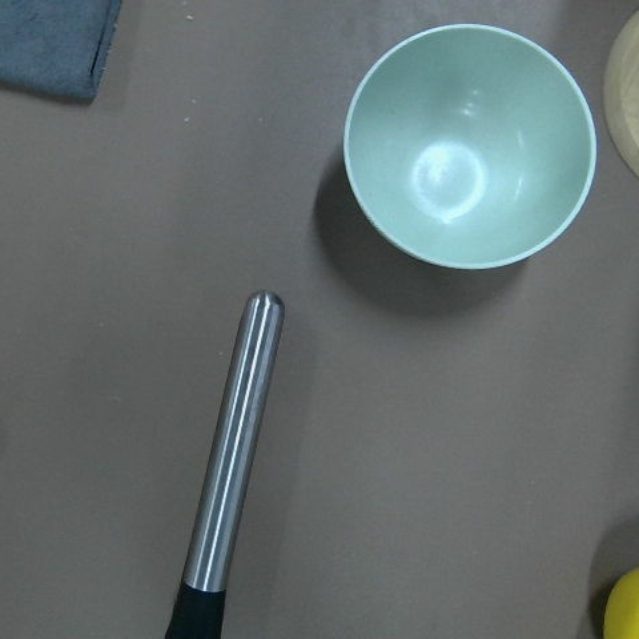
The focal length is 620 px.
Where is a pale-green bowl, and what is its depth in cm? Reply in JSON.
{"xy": [470, 133], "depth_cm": 37.1}
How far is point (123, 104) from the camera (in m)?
0.39
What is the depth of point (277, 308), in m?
0.36
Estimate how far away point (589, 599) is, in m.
0.36
